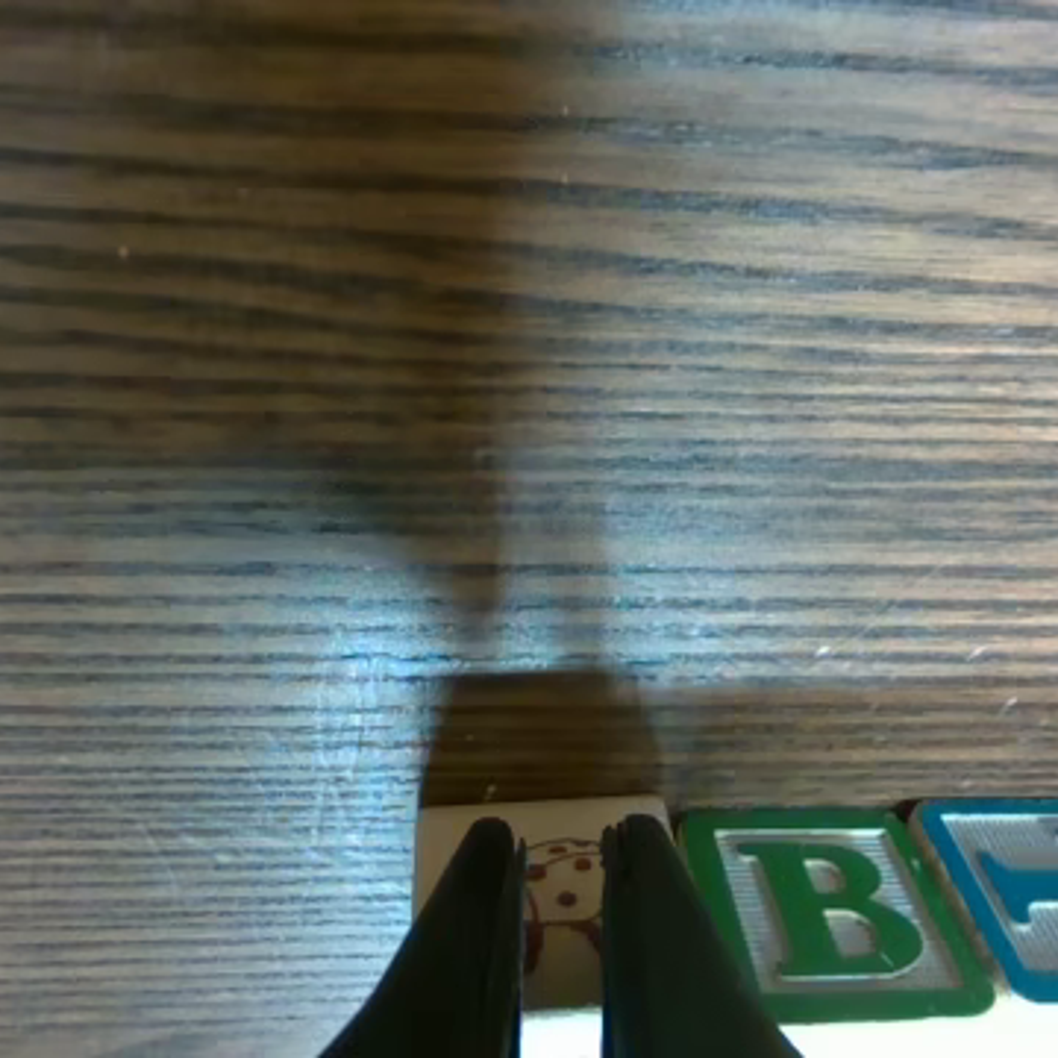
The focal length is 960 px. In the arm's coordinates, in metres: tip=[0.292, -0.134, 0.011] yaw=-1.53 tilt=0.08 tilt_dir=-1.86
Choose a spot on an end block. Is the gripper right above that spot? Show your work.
End block: at (553, 880)
Where the gripper would land: (529, 735)
Error right in the image ≈ 0.002 m
Error up in the image ≈ -0.007 m
Image right, in the arm's axes = (cos(yaw), sin(yaw)) = (cos(-1.53), sin(-1.53)) = (0.041, -0.999)
Image up, in the arm's axes = (-sin(yaw), cos(yaw)) = (0.999, 0.041)
Move = error right * image right + error up * image up = 0.002 * (0.041, -0.999) + (-0.007) * (0.999, 0.041) = (-0.007, -0.002) m
New position = tip + move = (0.292, -0.134) + (-0.007, -0.002) = (0.285, -0.136) m
Length of the move = sqrt((-0.007)^2 + (-0.002)^2) = 0.007 m
Lined up (within 0.02 m)? 0.007 < 0.02, so yes
